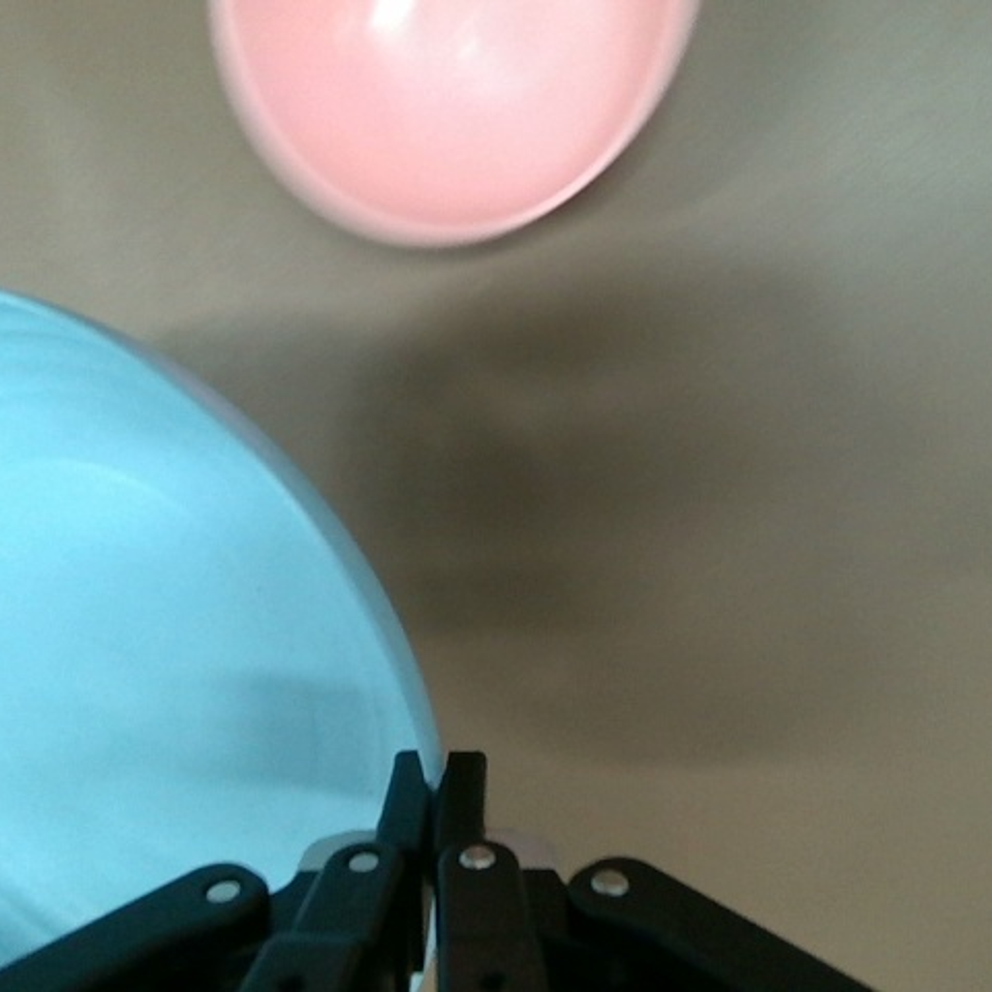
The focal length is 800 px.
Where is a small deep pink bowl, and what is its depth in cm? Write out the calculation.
Position in the image: (451, 106)
Edge pixels: (242, 124), (643, 124)
Apparent size = 643 - 242 = 401 px
Physical size: about 12.2 cm
Depth = focal length * physical size / apparent size = 800 * 12.2 / 401 = 24.3 cm
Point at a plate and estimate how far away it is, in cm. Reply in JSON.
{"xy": [79, 623], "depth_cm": 18.2}
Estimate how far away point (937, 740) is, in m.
0.294
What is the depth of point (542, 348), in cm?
29.1
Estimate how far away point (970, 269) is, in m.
0.246
